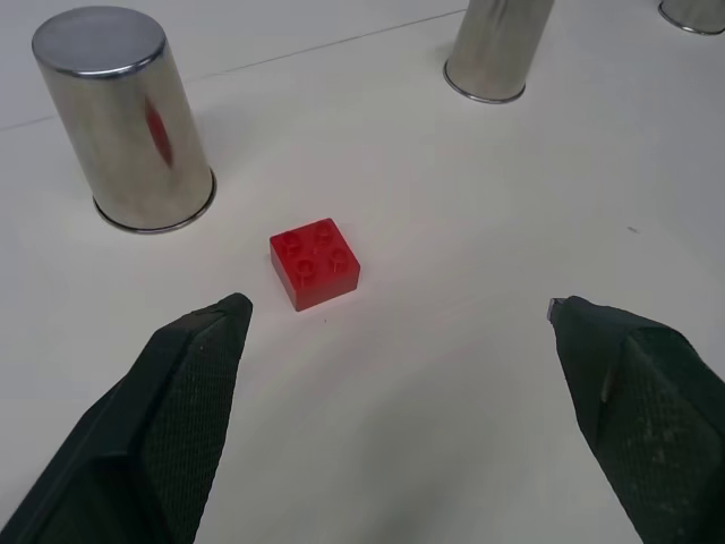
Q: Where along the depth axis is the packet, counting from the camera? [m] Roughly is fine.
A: I don't see the packet anywhere in the frame.
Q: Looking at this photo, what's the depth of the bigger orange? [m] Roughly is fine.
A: I can't tell, because I don't see any bigger orange.
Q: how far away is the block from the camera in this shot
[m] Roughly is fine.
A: Close to 0.19 metres.
